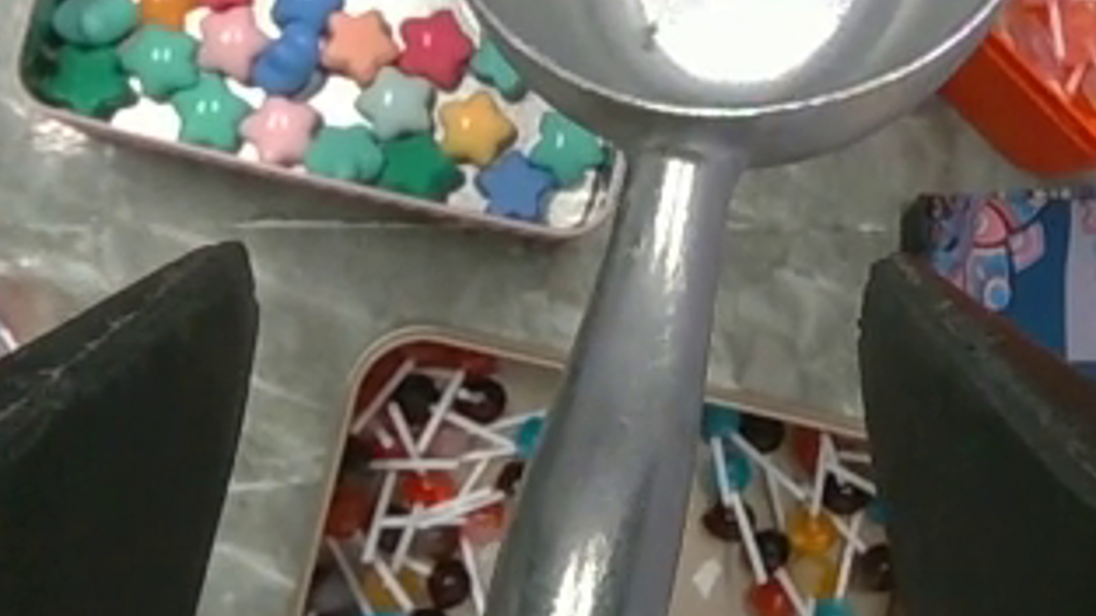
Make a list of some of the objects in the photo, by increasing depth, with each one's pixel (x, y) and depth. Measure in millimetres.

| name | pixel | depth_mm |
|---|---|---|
| star-shaped candy | [337, 152] | 411 |
| star-shaped candy | [281, 131] | 411 |
| star-shaped candy | [211, 113] | 412 |
| star-shaped candy | [159, 61] | 412 |
| star-shaped candy | [232, 40] | 413 |
| star-shaped candy | [393, 103] | 419 |
| star-shaped candy | [516, 187] | 419 |
| star-shaped candy | [474, 127] | 422 |
| star-shaped candy | [439, 50] | 424 |
| star-shaped candy | [565, 148] | 426 |

